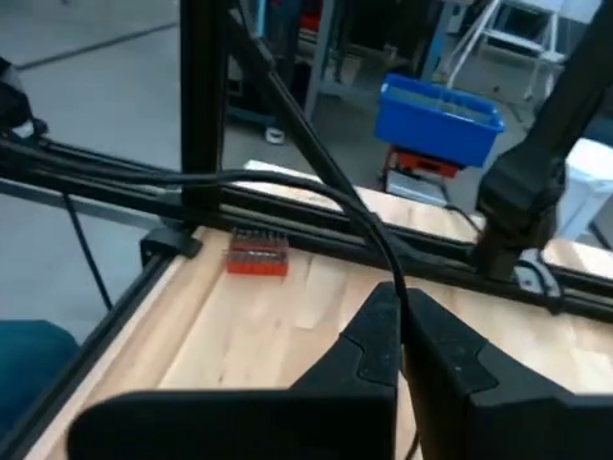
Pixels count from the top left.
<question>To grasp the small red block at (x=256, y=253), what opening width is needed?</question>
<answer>6.3 centimeters</answer>
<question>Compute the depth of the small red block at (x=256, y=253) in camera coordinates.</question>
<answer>44.5 centimeters</answer>
